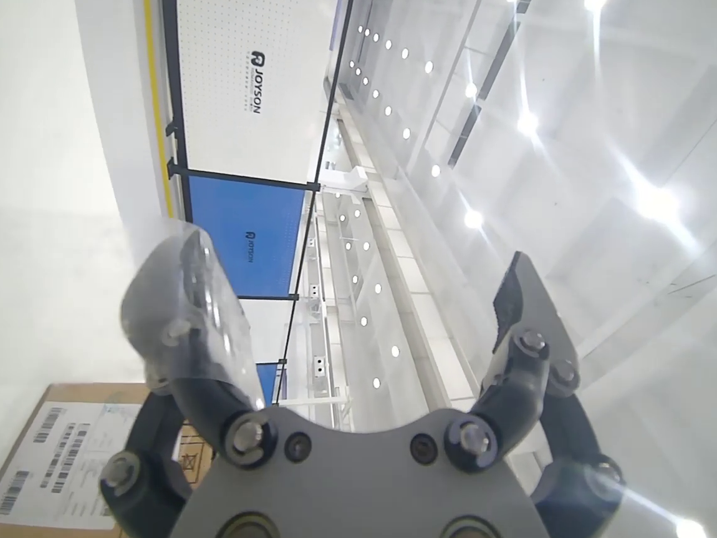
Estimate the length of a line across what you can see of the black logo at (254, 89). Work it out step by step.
Physical size ≈ 39.8 cm
Edge pixels: (253, 112), (257, 51)
Apparent size = √((257 - 253)² + (112 - 51)²) = 61 px
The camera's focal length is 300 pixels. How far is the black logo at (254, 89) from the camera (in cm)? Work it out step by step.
Distance from the camera = focal length × physical size / apparent size = 300 × 39.8 / 61 = 195.7 cm
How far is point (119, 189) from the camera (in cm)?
158.6
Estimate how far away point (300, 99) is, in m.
2.180
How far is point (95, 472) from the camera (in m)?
0.214
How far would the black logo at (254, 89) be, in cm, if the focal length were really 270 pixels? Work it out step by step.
Distance from the camera = focal length × physical size / apparent size = 270 × 39.8 / 61 = 176.2 cm
